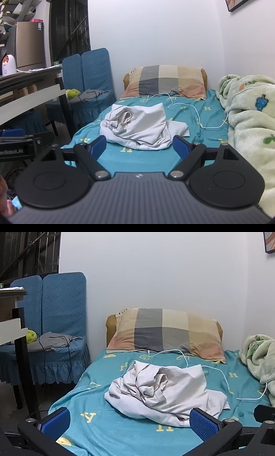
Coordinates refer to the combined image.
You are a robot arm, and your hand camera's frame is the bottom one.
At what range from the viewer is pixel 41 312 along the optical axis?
1.33 metres

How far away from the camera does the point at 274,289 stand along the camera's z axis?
38.53 inches

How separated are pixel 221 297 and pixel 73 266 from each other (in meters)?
1.21

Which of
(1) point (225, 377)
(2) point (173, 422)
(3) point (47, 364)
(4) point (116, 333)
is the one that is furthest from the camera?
(4) point (116, 333)

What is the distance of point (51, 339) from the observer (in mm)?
1149

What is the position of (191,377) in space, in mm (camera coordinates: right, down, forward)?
(144, 86, 477)

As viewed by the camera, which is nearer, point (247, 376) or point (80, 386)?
point (80, 386)

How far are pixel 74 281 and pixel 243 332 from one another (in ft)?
4.81

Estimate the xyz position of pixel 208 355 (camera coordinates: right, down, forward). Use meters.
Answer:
(0.427, 0.061, 1.057)

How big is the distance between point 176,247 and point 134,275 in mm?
409

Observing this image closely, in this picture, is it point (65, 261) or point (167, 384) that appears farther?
point (65, 261)

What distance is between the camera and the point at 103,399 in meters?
0.56

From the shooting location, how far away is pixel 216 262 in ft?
4.30

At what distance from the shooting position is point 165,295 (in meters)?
1.39

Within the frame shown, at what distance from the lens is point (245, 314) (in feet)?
4.56

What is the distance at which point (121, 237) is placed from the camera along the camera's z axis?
129.8 centimetres

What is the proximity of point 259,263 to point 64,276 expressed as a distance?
5.006 ft
